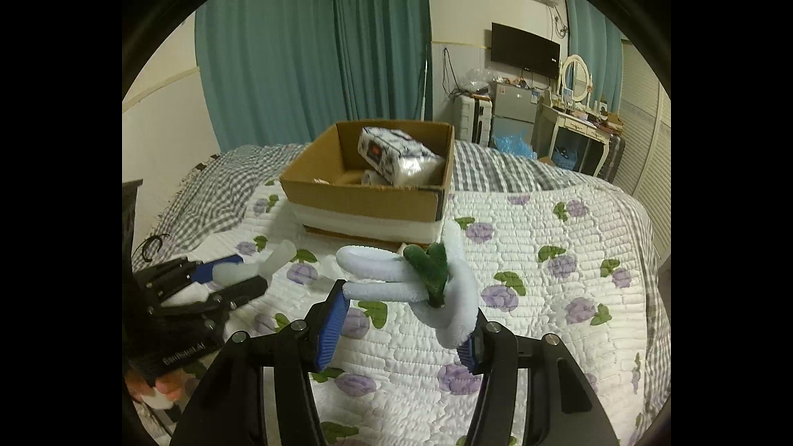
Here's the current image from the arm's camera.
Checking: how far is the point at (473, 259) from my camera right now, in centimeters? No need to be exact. It's 28 centimeters away.
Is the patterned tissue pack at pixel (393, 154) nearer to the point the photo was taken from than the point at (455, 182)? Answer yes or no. Yes.
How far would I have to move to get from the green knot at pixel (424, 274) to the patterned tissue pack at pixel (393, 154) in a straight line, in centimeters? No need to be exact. 20 centimeters
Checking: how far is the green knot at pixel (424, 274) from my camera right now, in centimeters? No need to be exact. It's about 9 centimeters away.
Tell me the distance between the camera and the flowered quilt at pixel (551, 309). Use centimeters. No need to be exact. Depth: 20 centimeters.
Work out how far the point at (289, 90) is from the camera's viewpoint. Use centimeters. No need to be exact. 108 centimeters.
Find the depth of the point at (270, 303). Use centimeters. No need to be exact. It's about 24 centimeters away.
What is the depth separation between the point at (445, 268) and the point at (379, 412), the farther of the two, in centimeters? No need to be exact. 6 centimeters farther.
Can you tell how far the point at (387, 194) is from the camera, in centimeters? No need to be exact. Estimated at 22 centimeters.
